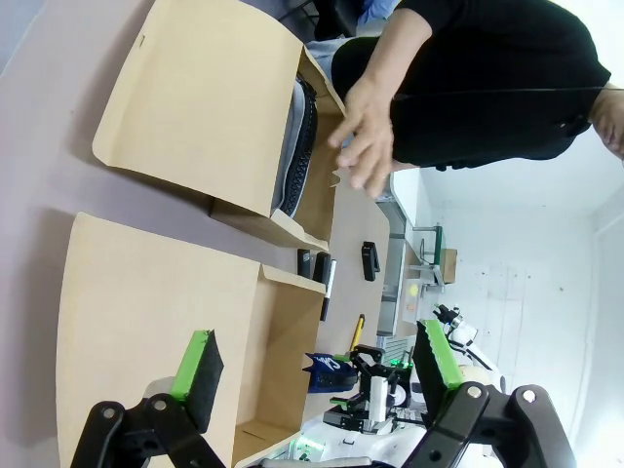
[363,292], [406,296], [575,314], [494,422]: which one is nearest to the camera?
[494,422]

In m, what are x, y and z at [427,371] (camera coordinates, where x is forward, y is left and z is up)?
(0.118, -0.042, -0.048)

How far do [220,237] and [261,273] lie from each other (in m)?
0.092

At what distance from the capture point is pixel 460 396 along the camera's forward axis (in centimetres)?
8.9

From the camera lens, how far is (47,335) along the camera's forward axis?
0.229m

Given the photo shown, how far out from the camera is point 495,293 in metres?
3.376

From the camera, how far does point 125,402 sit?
23.8cm

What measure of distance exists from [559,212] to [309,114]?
3938 millimetres

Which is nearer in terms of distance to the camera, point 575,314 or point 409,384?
point 409,384

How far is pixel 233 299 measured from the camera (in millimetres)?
341

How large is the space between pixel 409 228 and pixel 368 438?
1.335 meters

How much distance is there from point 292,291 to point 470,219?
11.661 ft

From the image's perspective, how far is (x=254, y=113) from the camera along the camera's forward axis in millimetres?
359

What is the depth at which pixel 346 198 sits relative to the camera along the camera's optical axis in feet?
2.757

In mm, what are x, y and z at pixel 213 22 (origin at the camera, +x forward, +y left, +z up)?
(323, 107, 234)

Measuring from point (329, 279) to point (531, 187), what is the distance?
10.976 ft

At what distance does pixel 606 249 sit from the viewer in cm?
282.2

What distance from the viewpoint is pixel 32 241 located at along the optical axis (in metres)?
0.218

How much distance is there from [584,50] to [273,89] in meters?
0.610

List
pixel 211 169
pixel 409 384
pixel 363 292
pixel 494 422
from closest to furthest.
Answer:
pixel 494 422 → pixel 211 169 → pixel 409 384 → pixel 363 292

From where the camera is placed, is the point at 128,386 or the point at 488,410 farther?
the point at 128,386

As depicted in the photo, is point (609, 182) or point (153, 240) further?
point (609, 182)

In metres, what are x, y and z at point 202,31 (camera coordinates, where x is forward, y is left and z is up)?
(0.316, 0.116, 0.219)
